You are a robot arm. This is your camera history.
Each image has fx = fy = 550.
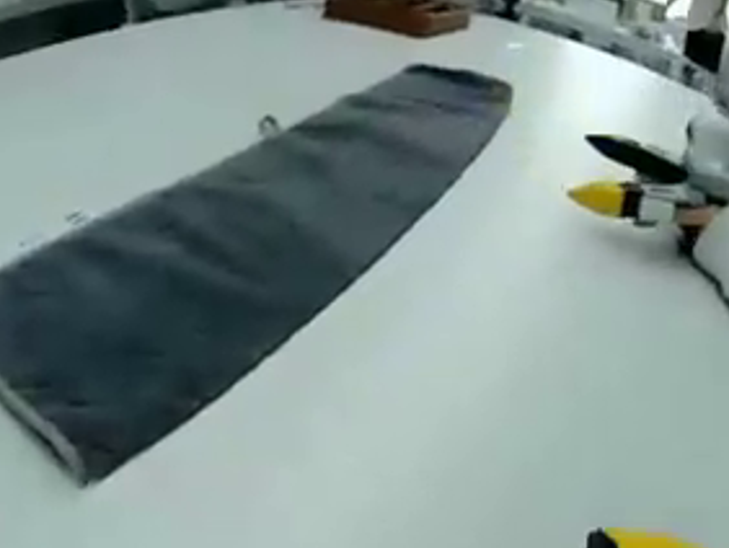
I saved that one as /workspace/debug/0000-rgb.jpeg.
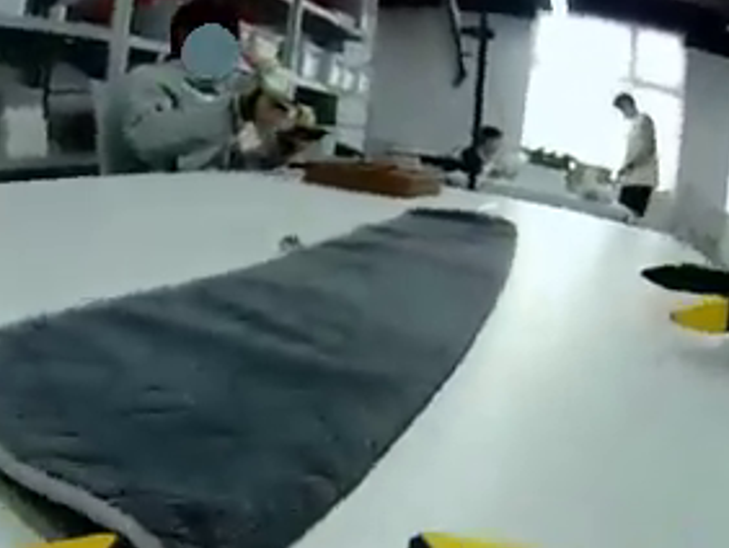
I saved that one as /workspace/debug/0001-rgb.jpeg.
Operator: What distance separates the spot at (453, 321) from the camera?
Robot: 34.3 centimeters
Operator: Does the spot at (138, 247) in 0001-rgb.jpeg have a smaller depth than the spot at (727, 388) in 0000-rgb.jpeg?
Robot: nope
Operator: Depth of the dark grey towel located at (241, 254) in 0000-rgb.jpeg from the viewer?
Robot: 34.0 centimeters
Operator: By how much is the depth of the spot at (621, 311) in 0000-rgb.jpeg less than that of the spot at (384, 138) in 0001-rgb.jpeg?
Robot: 562.3 centimeters
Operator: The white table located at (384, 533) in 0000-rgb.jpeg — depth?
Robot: 21.0 centimeters
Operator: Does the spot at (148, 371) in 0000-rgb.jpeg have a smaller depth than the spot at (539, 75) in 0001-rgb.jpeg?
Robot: yep
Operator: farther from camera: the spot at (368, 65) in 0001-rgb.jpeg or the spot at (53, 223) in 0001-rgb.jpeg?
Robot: the spot at (368, 65) in 0001-rgb.jpeg
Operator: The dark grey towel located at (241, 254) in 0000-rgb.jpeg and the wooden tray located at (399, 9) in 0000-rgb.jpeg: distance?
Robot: 95.3 centimeters
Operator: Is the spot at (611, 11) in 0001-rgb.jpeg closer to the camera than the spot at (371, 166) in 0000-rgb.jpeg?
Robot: nope
